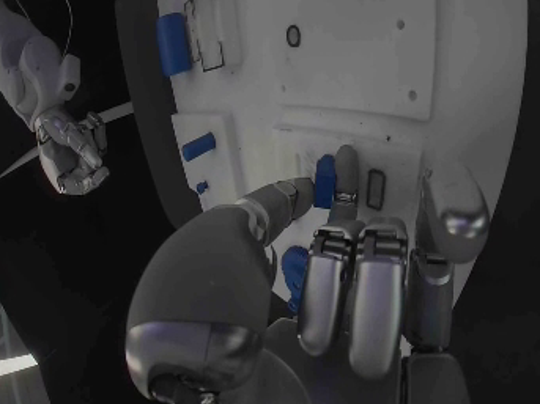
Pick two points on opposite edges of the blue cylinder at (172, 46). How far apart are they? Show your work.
Real size ≈ 5.7 cm
Edges: (168, 15), (177, 72)
Size in the image = √((177 − 168)² + (72 − 15)²) = 58 px
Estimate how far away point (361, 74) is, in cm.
11.1
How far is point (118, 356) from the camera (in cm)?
79.4
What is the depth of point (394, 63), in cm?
9.6
